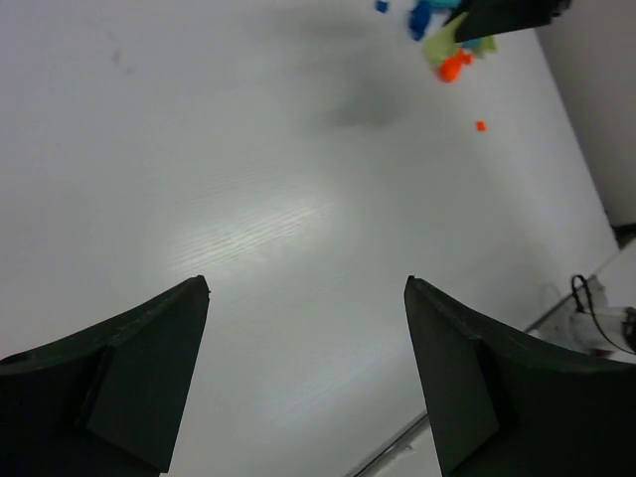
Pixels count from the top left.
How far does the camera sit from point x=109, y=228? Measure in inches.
13.6in

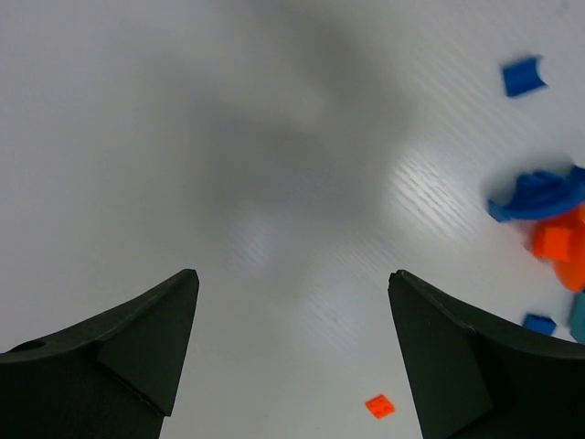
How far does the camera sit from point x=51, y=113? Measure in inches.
8.6in

